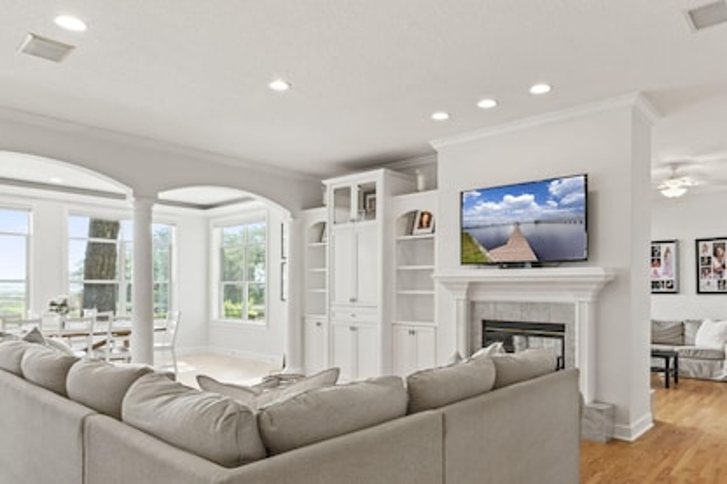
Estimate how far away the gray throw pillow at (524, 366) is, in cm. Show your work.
Endpoints: (495, 372), (558, 358)
Physical size ≈ 31.7 cm
Apparent size = sqrt((558 - 495)^2 + (372 - 358)^2) = 65 px
Focal length ≈ 540 px
Depth = focal length * physical size / apparent size = 540 * 31.7 / 65 = 263.4 cm
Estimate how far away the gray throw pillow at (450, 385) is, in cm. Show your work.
Endpoints: (407, 394), (495, 374)
Physical size ≈ 35.9 cm
Apparent size = sqrt((495 - 407)^2 + (394 - 374)^2) = 90 px
Depth = focal length * physical size / apparent size = 540 * 35.9 / 90 = 215.4 cm
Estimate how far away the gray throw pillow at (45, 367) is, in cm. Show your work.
Endpoints: (21, 360), (68, 375)
Physical size ≈ 21.2 cm
Apparent size = sqrt((68 - 21)^2 + (375 - 360)^2) = 49 px
Depth = focal length * physical size / apparent size = 540 * 21.2 / 49 = 233.6 cm
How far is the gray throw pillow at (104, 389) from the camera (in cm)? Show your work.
Endpoints: (74, 364), (149, 373)
Physical size ≈ 27.7 cm
Apparent size = sqrt((149 - 74)^2 + (373 - 364)^2) = 76 px
Depth = focal length * physical size / apparent size = 540 * 27.7 / 76 = 196.8 cm
